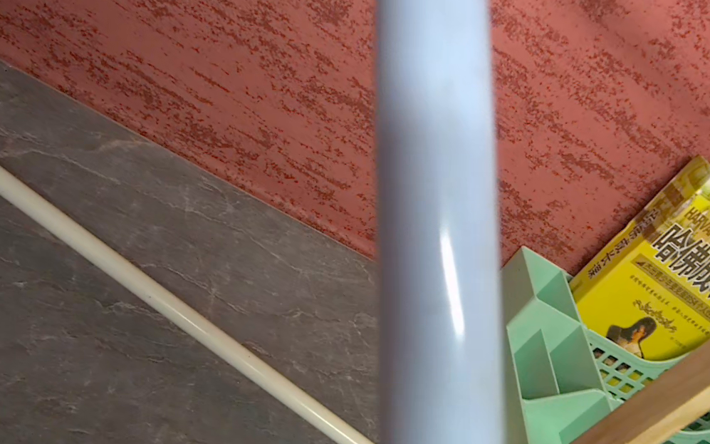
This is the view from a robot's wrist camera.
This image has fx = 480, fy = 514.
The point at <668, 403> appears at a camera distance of 23.5 centimeters.
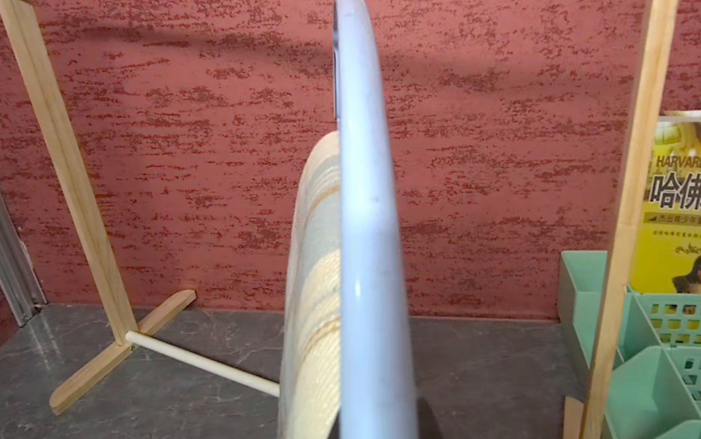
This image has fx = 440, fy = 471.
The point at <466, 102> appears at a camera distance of 52.5 centimeters.
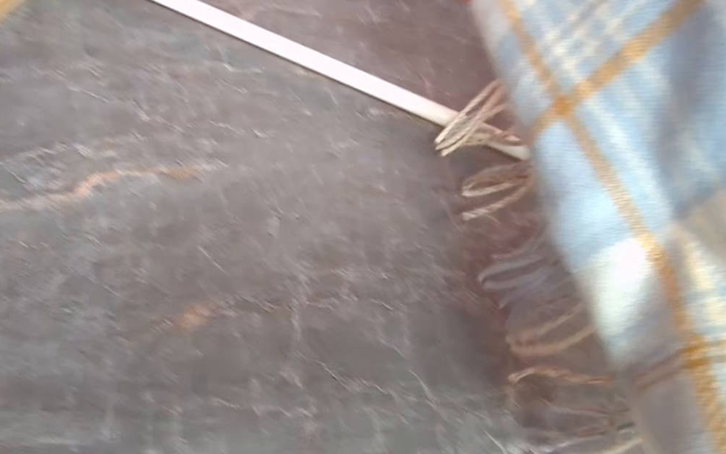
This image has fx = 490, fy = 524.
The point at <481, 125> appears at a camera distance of 39.7 centimeters.
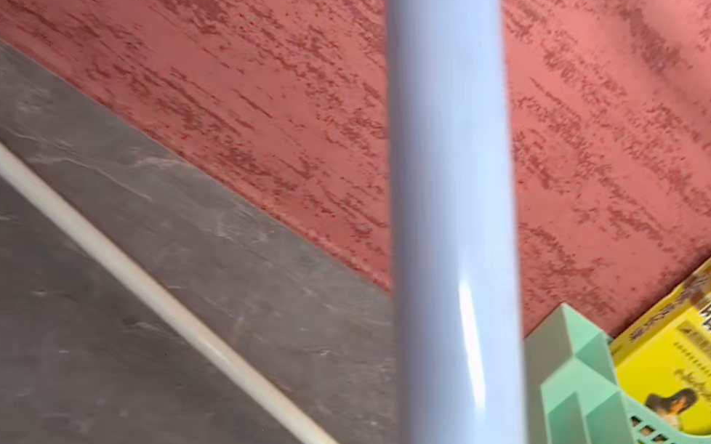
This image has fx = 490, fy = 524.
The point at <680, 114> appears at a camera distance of 38.0 centimeters.
